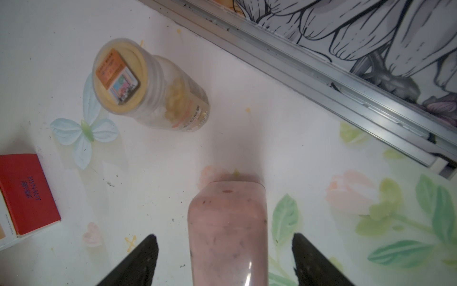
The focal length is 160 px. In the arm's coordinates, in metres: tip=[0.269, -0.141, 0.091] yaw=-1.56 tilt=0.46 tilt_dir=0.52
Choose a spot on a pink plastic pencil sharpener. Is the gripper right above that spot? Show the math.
Pink plastic pencil sharpener: pixel (227, 223)
Where the gripper would land: (227, 236)
Gap right in the image ≈ 0.001 m
Gap up in the image ≈ 0.008 m
Image right, in the arm's axes = (cos(yaw), sin(yaw)) = (cos(-1.56), sin(-1.56)) = (0.011, -1.000)
Image up, in the arm's axes = (-sin(yaw), cos(yaw)) = (1.000, 0.011)
Move = gap right × image right + gap up × image up = 0.001 × (0.011, -1.000) + 0.008 × (1.000, 0.011) = (0.008, -0.001) m
Target = tip + move = (0.269, -0.141) + (0.008, -0.001) = (0.277, -0.142) m
Distance to move = √(0.008² + (-0.001)²) = 0.008 m
Lined up (within 0.02 m)? 0.008 < 0.02, so yes
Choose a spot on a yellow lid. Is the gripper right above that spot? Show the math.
Yellow lid: pixel (148, 86)
Where the gripper would land: (227, 236)
Gap right in the image ≈ -0.043 m
Gap up in the image ≈ 0.084 m
Image right, in the arm's axes = (cos(yaw), sin(yaw)) = (cos(-1.56), sin(-1.56)) = (0.011, -1.000)
Image up, in the arm's axes = (-sin(yaw), cos(yaw)) = (1.000, 0.011)
Move = gap right × image right + gap up × image up = -0.043 × (0.011, -1.000) + 0.084 × (1.000, 0.011) = (0.084, 0.044) m
Target = tip + move = (0.269, -0.141) + (0.084, 0.044) = (0.353, -0.097) m
Distance to move = √(0.084² + 0.044²) = 0.095 m
Lined up (within 0.02 m)? 0.095 ≥ 0.02, so no
